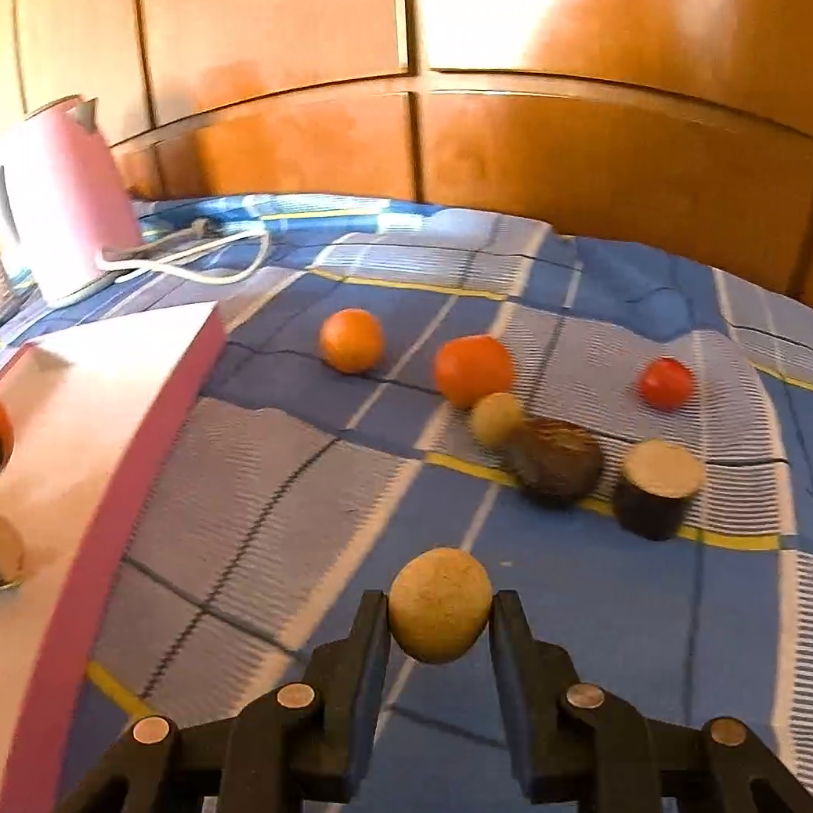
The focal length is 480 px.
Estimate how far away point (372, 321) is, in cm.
25.7
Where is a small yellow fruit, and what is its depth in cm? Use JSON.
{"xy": [442, 594], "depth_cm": 10.8}
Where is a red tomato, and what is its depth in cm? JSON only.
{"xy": [664, 383], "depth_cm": 23.0}
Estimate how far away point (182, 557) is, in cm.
17.4
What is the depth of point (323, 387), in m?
0.255
